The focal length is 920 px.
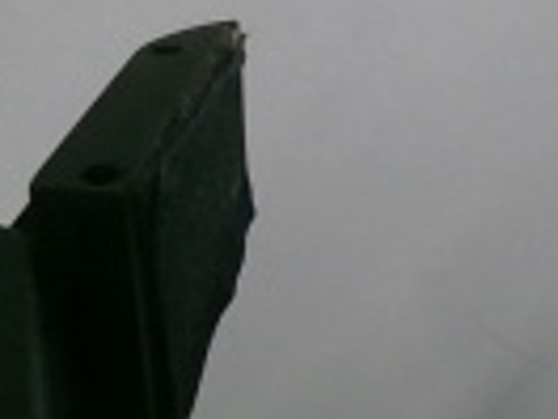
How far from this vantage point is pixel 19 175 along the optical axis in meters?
0.188

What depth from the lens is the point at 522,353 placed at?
0.549ft

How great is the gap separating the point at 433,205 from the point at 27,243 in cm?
11.7

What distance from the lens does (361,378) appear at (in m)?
0.166

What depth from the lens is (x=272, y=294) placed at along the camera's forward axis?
0.174 meters

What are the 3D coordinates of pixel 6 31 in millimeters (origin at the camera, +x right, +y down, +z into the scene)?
(-58, -39, 206)

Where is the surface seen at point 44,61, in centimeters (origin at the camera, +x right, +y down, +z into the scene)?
(-4.9, -3.2, 20.2)

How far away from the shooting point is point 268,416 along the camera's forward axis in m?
0.163

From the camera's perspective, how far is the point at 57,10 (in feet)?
0.688

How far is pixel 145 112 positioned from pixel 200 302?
0.063 feet

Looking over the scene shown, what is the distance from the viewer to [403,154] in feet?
0.622

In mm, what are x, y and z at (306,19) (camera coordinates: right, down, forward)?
(7, -44, 208)

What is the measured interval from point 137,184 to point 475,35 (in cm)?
14.5

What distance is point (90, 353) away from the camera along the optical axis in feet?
0.271

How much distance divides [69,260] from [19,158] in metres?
0.116

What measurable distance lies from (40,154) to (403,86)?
76 millimetres

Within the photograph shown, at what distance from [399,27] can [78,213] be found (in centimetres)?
14.3

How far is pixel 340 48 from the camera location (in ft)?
0.669
